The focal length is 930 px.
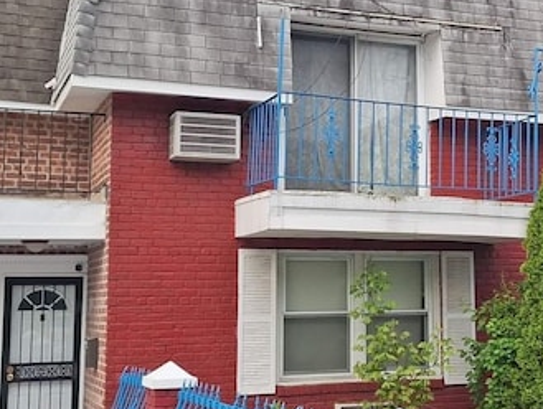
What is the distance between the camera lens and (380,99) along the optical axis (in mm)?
10470

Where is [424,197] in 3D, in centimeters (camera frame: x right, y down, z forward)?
(158, -8, 955)

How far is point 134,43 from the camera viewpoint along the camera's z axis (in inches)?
360

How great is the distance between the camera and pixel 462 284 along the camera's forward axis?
10360mm

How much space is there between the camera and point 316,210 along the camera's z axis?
28.3 feet

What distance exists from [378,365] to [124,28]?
4131 mm

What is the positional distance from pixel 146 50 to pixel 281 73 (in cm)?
141

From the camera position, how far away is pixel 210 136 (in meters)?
9.28

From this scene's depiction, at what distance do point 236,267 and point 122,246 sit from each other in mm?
1201

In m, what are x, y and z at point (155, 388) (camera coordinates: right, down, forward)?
(-0.91, 1.44, 7.47)

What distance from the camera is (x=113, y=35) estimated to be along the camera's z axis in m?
9.10

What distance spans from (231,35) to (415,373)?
3865 mm

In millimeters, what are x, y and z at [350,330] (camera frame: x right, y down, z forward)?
(849, 1344, 10028)

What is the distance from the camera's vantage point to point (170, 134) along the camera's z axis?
31.1 ft

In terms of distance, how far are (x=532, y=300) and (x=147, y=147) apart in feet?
13.4

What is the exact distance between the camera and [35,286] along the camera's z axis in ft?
33.7

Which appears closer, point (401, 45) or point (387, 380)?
point (387, 380)

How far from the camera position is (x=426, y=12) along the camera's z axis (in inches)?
410

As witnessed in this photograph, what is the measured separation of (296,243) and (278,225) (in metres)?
1.30
